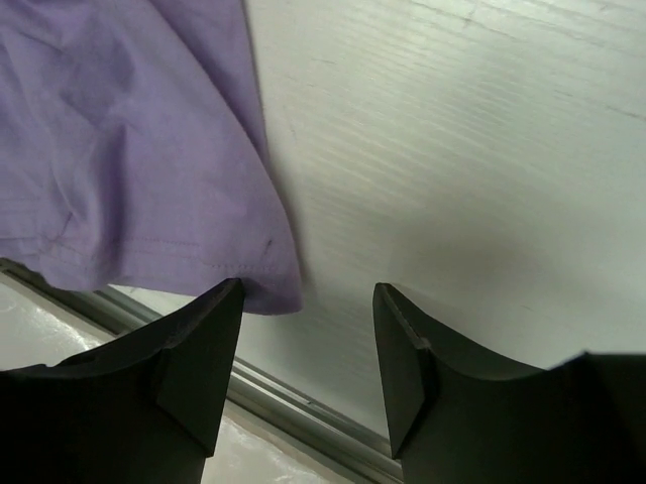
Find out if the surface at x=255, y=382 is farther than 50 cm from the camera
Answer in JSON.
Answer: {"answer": false}
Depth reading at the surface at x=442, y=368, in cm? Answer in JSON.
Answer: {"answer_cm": 7.1}
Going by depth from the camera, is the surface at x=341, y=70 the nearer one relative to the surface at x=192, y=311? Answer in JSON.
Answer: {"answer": false}
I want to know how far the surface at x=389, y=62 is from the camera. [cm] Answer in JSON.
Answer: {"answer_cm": 12.6}
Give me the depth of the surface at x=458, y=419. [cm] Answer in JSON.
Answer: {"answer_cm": 6.1}
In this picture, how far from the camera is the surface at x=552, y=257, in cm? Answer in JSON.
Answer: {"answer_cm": 12.8}
